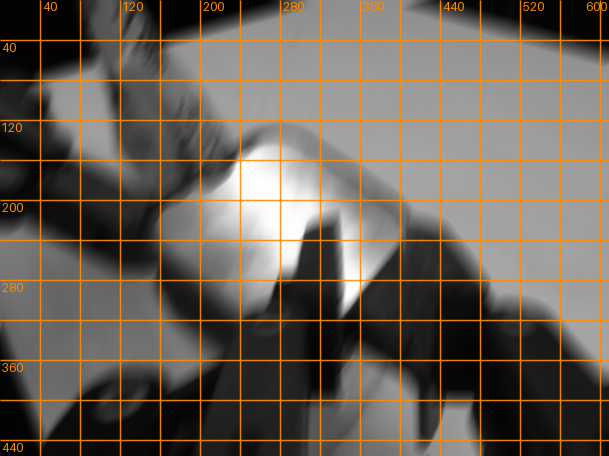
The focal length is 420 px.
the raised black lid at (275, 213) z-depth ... 5.5 inches
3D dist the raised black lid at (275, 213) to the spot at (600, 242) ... 8.9 inches
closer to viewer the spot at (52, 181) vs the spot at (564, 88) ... the spot at (52, 181)
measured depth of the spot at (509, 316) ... 2.7 inches
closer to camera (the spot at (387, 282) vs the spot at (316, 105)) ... the spot at (387, 282)
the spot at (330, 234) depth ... 3.7 inches
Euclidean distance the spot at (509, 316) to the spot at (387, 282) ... 1.9 inches
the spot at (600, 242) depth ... 9.8 inches
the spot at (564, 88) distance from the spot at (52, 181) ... 17.5 inches
